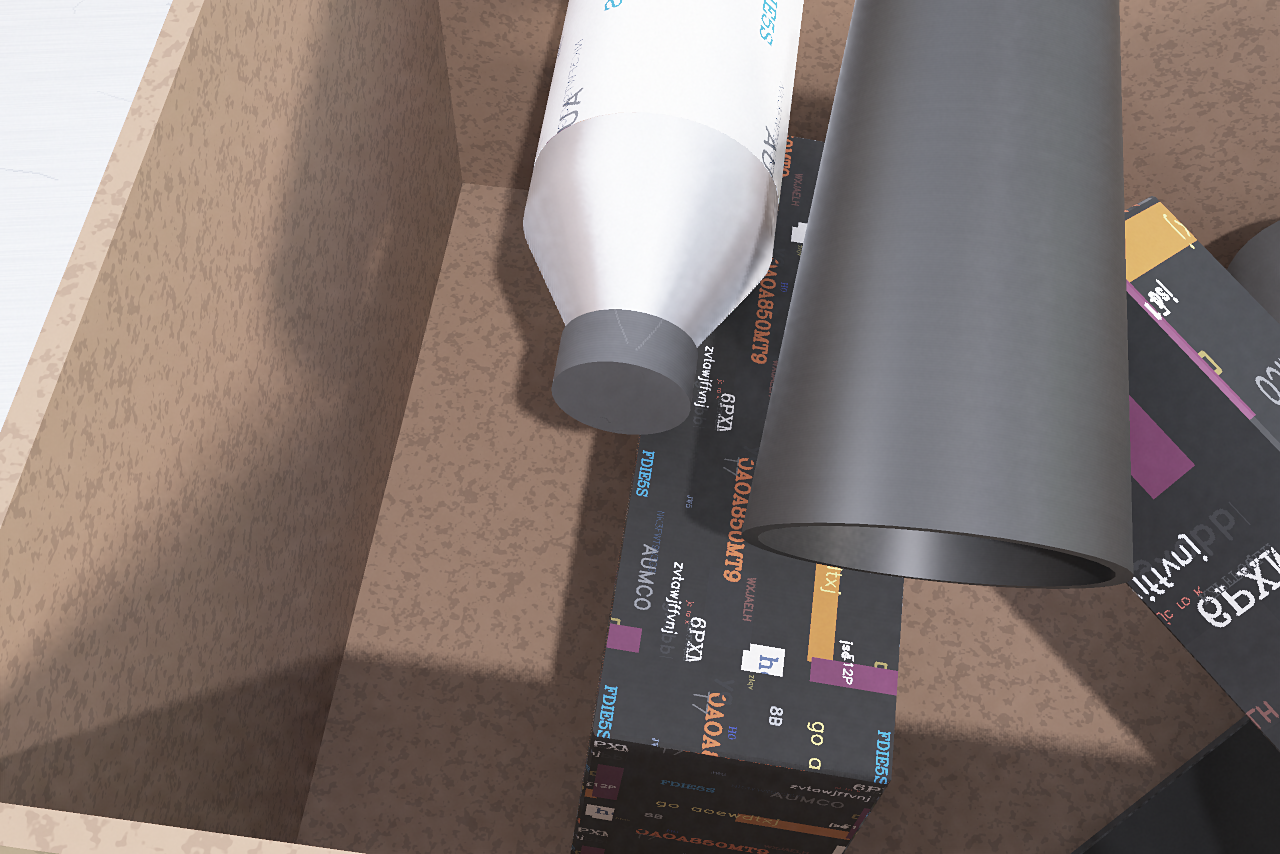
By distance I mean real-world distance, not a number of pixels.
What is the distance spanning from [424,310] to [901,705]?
0.189m

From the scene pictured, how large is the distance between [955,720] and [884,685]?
111 mm

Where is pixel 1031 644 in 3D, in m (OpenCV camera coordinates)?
(0.110, 0.061, 0.470)

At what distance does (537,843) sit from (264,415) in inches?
5.70

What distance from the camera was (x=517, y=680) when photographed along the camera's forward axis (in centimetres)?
46.4

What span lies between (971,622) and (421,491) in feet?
0.537

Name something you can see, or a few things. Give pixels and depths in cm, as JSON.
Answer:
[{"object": "cup", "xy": [961, 307], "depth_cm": 27.6}]

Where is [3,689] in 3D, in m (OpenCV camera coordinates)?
(-0.095, 0.039, 0.250)

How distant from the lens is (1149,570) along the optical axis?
0.337 metres

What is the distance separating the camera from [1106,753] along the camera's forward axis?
45.3 centimetres

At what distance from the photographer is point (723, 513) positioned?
374 millimetres

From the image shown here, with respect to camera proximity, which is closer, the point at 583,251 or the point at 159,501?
the point at 159,501

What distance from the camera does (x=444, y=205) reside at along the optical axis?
0.532 m

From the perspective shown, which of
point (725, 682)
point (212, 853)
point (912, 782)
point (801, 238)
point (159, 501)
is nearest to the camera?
point (212, 853)

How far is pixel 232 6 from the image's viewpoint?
12.36 inches

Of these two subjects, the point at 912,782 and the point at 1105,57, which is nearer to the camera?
the point at 1105,57

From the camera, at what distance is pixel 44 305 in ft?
1.752

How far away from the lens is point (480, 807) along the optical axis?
445mm
